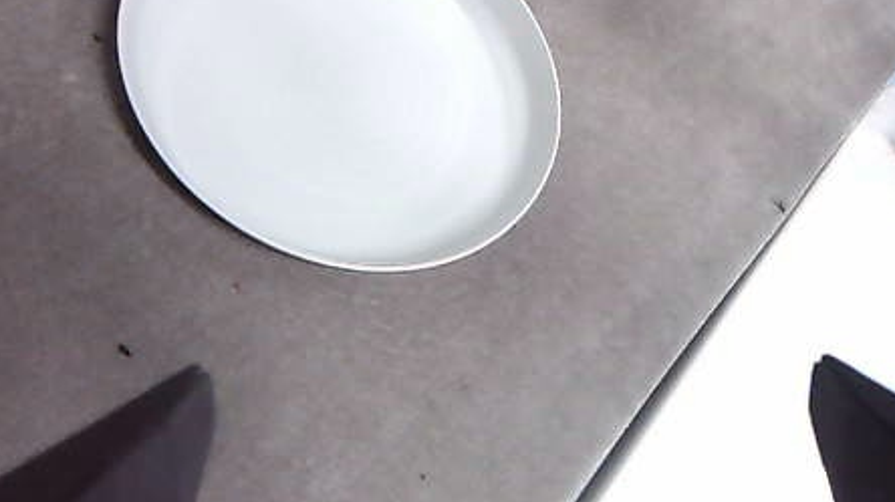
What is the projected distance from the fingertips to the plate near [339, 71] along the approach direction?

Roughly 27.9 centimetres.

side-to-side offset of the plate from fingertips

About 7.7 centimetres left.

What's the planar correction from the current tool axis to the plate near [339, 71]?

Shift 7.7 centimetres left and 2.9 centimetres down.

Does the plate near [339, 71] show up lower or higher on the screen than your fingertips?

The plate near [339, 71] is higher in the photo.

